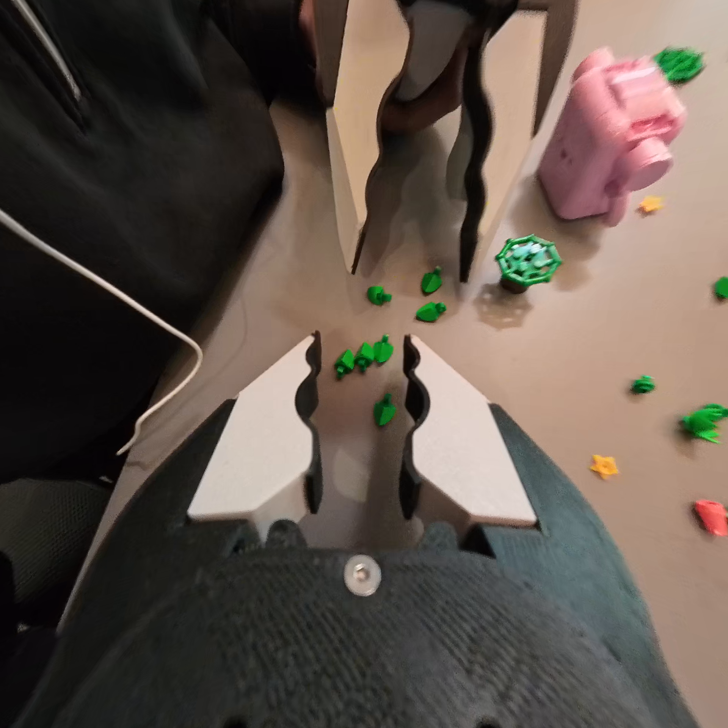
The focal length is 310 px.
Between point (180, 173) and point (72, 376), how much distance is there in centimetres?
11.9

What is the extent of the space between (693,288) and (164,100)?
297 millimetres

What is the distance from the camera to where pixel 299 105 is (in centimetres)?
24.5

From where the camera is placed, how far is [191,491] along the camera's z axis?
67 millimetres

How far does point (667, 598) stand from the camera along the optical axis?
11.9 cm

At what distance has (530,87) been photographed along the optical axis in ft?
0.414

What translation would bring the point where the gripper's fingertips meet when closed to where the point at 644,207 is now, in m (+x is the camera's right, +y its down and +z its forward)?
(0.154, -0.072, 0.016)

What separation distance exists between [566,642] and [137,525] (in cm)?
7.6

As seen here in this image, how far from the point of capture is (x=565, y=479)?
7.0 centimetres

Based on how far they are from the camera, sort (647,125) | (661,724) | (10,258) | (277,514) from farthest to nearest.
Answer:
(647,125)
(10,258)
(277,514)
(661,724)

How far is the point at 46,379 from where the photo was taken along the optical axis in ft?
0.439

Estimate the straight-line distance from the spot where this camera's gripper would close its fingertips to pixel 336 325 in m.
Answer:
0.032

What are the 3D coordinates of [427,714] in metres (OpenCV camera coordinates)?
(0.008, 0.043, 0.037)

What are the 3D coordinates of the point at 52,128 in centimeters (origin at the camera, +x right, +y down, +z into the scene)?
(-12.3, -9.3, 12.0)

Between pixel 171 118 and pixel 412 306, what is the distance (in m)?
0.172

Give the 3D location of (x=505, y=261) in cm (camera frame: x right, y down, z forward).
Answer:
(7.1, -5.2, 15.4)

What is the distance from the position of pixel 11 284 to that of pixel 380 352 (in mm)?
149

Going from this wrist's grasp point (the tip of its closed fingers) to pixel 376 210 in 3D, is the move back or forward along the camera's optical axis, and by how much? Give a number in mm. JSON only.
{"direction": "forward", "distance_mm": 47}

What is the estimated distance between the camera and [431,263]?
0.595 feet

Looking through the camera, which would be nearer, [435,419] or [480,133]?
[435,419]

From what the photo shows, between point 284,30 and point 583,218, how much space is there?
0.793 feet

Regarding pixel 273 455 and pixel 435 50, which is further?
pixel 435 50

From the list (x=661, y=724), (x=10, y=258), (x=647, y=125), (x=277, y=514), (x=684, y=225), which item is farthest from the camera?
(x=684, y=225)

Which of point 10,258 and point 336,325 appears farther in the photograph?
point 336,325

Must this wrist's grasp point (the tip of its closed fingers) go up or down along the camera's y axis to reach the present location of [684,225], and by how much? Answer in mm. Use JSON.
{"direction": "up", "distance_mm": 60}

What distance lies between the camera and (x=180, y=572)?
0.054m

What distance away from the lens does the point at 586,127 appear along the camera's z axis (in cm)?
14.2
